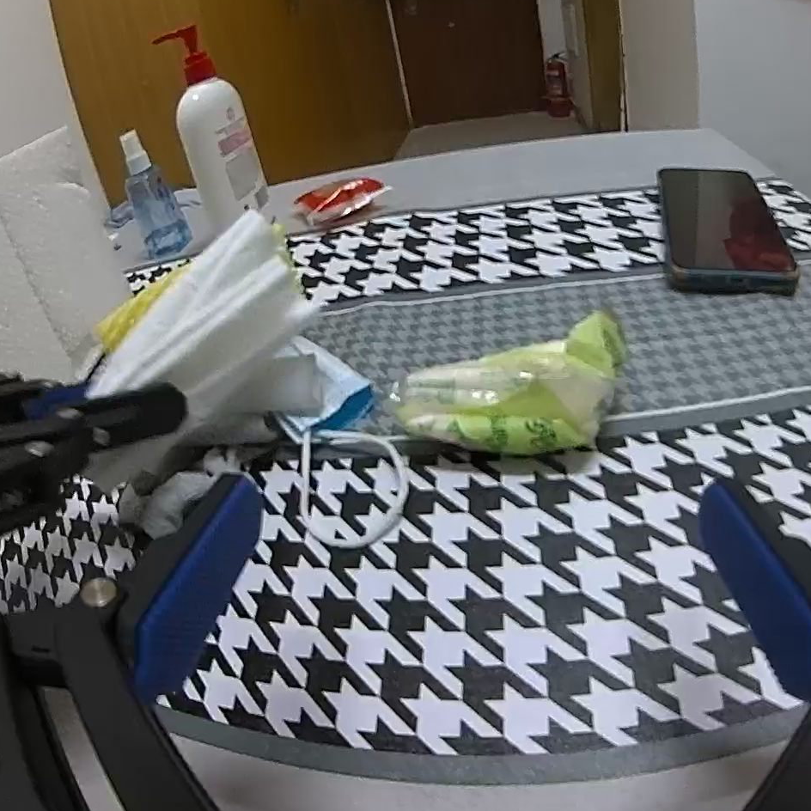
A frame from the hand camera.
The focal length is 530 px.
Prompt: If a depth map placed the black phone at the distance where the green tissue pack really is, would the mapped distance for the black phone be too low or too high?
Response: Too low.

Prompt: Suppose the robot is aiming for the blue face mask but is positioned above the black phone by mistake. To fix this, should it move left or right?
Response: Left.

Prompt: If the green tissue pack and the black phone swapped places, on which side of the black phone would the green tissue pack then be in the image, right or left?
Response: Right.

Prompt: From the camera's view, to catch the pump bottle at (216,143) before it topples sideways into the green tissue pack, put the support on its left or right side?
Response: Right.

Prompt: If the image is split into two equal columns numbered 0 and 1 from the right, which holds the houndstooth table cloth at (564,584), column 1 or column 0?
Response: Column 0.

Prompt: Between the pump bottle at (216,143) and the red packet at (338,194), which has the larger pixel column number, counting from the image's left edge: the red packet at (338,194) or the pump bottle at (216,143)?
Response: The red packet.

